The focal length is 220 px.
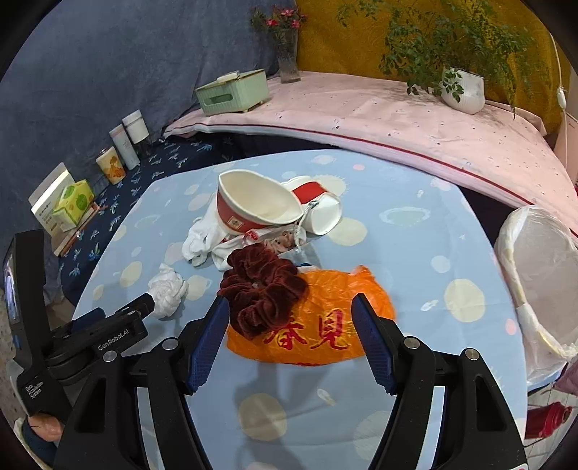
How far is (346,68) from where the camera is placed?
802mm

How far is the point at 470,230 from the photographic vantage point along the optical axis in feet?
0.74

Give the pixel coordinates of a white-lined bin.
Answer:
[538,275]

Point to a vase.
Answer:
(289,62)

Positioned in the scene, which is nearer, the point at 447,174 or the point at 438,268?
the point at 438,268

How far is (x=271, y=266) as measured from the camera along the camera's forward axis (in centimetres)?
16.5

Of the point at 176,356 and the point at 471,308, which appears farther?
the point at 471,308

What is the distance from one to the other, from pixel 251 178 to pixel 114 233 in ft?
1.49

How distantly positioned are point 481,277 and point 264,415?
26.4 cm

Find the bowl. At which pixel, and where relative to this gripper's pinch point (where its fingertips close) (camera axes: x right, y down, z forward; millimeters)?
(253,206), offset (-36, -71, 79)

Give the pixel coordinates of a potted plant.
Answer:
(466, 90)

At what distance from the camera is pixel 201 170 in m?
0.46

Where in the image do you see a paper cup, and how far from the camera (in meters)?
(318, 206), 0.241 meters

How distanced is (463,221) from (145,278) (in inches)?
17.99

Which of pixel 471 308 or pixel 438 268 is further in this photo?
pixel 438 268

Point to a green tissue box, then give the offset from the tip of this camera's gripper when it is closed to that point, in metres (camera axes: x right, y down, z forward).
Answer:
[235, 92], offset (-0.149, -0.439, 0.361)

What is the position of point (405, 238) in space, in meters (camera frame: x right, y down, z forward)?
(0.136, -0.006, 0.240)

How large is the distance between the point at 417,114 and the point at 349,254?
0.44 m

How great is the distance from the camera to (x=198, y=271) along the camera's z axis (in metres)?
0.26

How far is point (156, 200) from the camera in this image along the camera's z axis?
16.58 inches

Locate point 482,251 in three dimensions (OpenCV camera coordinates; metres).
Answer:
(0.238, 0.011, 0.202)

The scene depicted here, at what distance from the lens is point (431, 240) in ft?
0.76

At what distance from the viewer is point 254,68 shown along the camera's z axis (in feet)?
2.83
